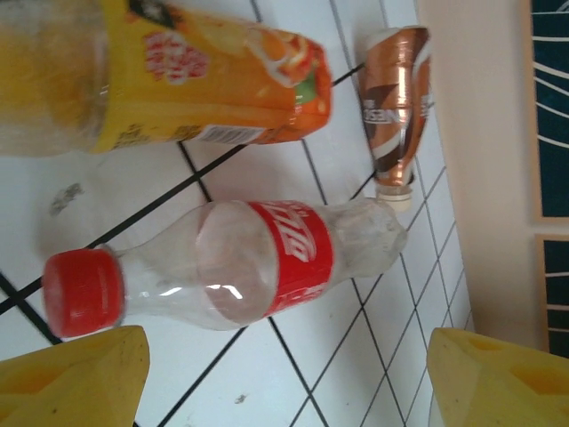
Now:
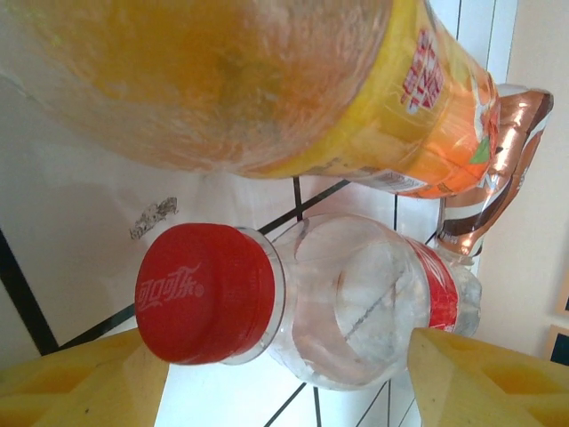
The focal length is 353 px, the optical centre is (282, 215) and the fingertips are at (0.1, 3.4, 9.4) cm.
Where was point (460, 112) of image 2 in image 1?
[245, 72]
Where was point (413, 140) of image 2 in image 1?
[204, 101]
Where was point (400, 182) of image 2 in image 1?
[236, 132]
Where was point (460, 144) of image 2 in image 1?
[266, 93]
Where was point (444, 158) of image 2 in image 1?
[258, 107]
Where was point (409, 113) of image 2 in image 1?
[175, 85]
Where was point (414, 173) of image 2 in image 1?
[244, 123]
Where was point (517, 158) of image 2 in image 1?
[411, 90]
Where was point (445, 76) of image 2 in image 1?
[210, 53]
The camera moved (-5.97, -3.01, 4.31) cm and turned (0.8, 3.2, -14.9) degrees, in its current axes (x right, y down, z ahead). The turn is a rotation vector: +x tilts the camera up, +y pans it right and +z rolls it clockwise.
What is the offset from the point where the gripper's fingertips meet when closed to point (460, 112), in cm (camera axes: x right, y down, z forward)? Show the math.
Same point in image 1: (245, 72)
Lens distortion: small
With the camera's turn undone = (245, 72) rotated by (-0.8, -3.2, 14.9) degrees = (263, 70)
Shift in x = 263 - 460 = -197 px
Pixels from centre = 263 - 282 = -19 px
Depth = (focal length · move right - pixels from centre · move ahead) / shift = (353 · (-5.97) - (-19) · 4.31) / (-197) = (-2107.41 - (-81.89)) / (-197) = -2025.52 / (-197) = 10.3 cm
Right of the camera = (x - centre x) · depth / focal length = (460 - 282) · 10.3 / 353 = 5.2 cm
Down from the camera = (y - centre y) · depth / focal length = (112 - 215) · 10.3 / 353 = -3.0 cm
Offset = (right, down, depth) - fingertips = (5.2, -3.0, 10.3) - (0.1, 3.4, 9.4) = (5.1, -6.4, 0.9) cm
Between the fingers? no
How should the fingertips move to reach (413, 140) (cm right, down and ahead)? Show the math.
Same point in image 1: (204, 101)
Lens distortion: small
With the camera's turn undone = (204, 101) rotated by (-0.8, -3.2, 14.9) degrees = (215, 86)
Shift in x = 215 - 413 = -198 px
Pixels from centre = 215 - 282 = -67 px
Depth = (focal length · move right - pixels from centre · move ahead) / shift = (353 · (-5.97) - (-67) · 4.31) / (-198) = (-2107.41 - (-288.77)) / (-198) = -1818.64 / (-198) = 9.2 cm
Right of the camera = (x - centre x) · depth / focal length = (413 - 282) · 9.2 / 353 = 3.4 cm
Down from the camera = (y - centre y) · depth / focal length = (140 - 215) · 9.2 / 353 = -2.0 cm
Offset = (right, down, depth) - fingertips = (3.4, -2.0, 9.2) - (0.1, 3.4, 9.4) = (3.3, -5.4, -0.2) cm
Between the fingers? no
